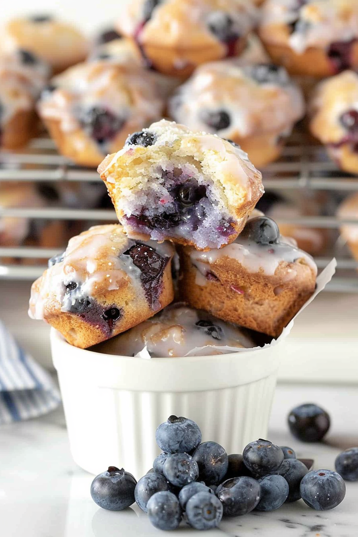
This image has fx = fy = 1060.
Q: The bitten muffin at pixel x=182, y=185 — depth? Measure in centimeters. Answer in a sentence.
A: I'd estimate 38.5 centimetres.
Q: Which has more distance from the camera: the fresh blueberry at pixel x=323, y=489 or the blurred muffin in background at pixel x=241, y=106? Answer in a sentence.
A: The more distant is the blurred muffin in background.
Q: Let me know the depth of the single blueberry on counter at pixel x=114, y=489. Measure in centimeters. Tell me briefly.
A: 36.7 centimetres from the camera.
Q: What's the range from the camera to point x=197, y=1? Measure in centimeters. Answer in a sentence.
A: It's 55.4 centimetres away.
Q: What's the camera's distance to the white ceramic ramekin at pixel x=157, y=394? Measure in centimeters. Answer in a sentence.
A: It's 38.5 centimetres away.
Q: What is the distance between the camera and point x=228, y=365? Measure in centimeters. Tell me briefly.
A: Maybe 38.5 centimetres.
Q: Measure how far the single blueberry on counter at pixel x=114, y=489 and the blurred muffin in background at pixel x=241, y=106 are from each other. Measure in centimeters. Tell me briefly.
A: 23.8 centimetres
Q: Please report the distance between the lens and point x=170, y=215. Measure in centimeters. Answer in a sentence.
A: Its depth is about 38.6 centimetres.
